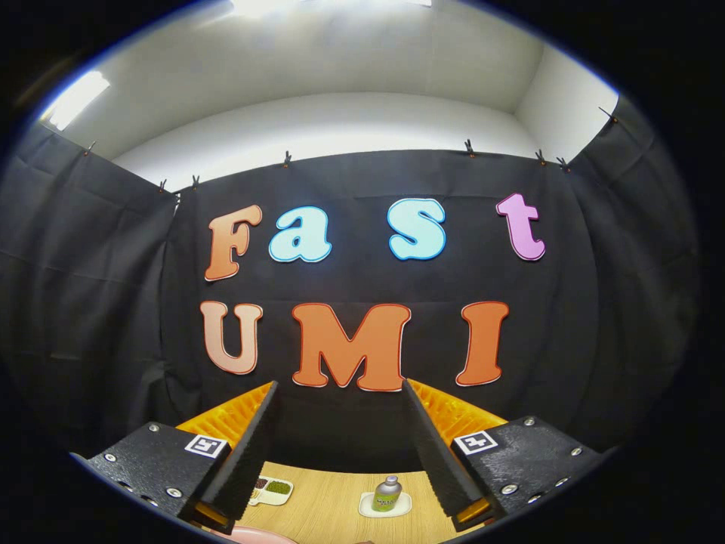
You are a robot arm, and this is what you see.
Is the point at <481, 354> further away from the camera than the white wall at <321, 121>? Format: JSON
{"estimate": false}
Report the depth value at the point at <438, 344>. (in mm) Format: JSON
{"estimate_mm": 618}
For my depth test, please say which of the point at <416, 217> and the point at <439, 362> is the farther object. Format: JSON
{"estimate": "point at <416, 217>"}
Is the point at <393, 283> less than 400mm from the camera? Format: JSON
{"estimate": false}
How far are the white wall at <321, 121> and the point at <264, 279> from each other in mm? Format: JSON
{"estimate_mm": 1680}
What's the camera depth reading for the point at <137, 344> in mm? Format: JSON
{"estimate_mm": 648}
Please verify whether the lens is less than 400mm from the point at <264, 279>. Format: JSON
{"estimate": false}
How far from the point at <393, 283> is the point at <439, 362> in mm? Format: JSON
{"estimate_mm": 281}
